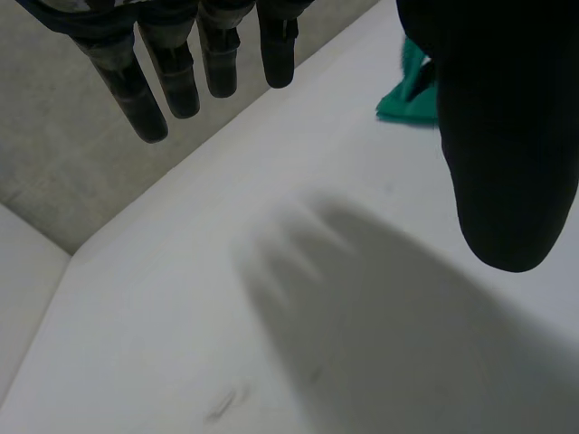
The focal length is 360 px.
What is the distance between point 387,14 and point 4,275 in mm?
702

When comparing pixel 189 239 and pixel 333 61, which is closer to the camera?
pixel 189 239

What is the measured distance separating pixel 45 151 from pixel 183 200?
1.056 ft

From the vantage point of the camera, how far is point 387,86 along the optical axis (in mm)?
346

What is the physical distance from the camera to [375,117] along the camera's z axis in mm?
310

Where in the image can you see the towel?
[405,96]

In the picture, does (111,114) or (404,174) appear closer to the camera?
(404,174)

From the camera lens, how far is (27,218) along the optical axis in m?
0.634

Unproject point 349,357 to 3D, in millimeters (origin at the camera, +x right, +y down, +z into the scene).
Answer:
(26, 60, 154)

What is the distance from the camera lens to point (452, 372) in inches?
4.95

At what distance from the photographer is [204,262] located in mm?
303

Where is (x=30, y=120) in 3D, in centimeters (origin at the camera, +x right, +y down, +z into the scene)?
(-43.1, -16.5, 58.3)

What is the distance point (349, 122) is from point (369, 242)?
0.173m

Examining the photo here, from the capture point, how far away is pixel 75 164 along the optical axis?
62.9 centimetres

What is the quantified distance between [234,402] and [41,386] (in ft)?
0.873

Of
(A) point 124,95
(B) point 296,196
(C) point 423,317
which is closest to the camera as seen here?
(A) point 124,95

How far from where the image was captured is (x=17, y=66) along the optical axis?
55.3cm

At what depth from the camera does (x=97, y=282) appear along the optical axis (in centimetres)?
44.7
